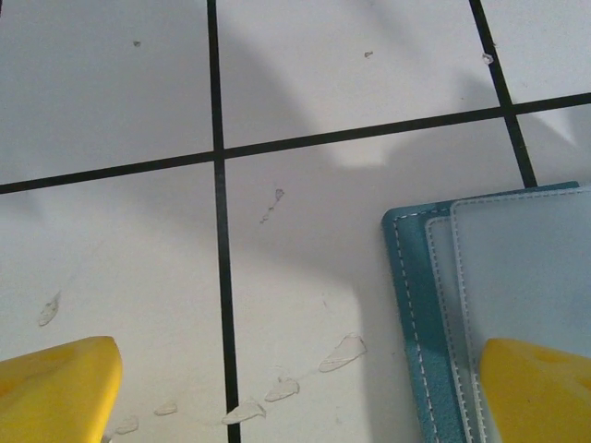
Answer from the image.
distance camera to the surface at column 582, row 168 ... 4.5 in
measured depth of the surface at column 249, row 193 ... 4.9 in
closest between the surface at column 544, row 176 and the surface at column 387, row 24 ... the surface at column 544, row 176
the surface at column 246, row 404 distance from viewpoint ... 4.2 in
distance from camera to the surface at column 407, row 125 ... 4.9 in
